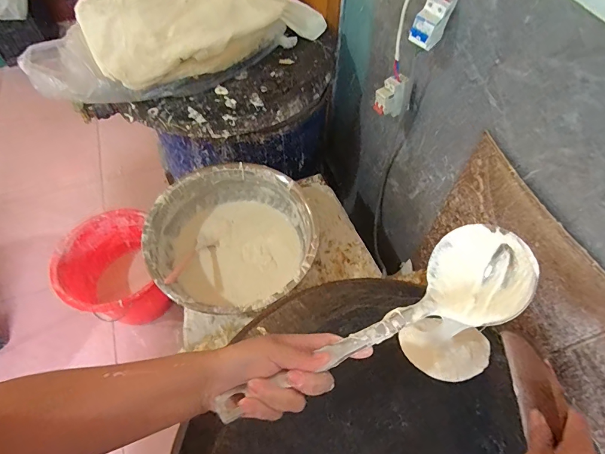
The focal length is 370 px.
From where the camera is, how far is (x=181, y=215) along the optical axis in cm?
98.3

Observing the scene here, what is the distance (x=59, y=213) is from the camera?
1.921 m

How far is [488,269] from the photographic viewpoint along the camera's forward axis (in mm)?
424

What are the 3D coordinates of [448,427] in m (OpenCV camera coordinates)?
(0.192, 0.264, 0.483)

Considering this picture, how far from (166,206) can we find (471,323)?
71.6cm

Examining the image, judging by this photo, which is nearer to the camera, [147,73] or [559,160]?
[559,160]

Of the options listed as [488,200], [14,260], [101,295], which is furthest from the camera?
[14,260]

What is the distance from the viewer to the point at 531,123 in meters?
0.546

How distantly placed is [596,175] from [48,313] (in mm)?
1725

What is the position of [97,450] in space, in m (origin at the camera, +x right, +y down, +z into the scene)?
(-0.191, 0.208, 0.344)

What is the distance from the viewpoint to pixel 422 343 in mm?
523

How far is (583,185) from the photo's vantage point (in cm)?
49.6

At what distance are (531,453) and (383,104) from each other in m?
0.654

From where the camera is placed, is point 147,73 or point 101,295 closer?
point 147,73

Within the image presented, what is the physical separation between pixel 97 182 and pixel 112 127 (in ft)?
1.049

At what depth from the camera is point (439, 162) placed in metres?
0.797

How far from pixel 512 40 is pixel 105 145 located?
1843 millimetres

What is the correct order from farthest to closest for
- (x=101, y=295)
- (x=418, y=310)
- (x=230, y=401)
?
1. (x=101, y=295)
2. (x=418, y=310)
3. (x=230, y=401)

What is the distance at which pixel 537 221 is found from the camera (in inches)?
22.09

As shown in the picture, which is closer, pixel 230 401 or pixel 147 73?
pixel 230 401

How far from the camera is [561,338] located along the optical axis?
60.3 centimetres

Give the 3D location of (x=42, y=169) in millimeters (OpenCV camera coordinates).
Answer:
(-1356, -300, 1936)

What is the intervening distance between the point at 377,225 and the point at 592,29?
79.3 centimetres
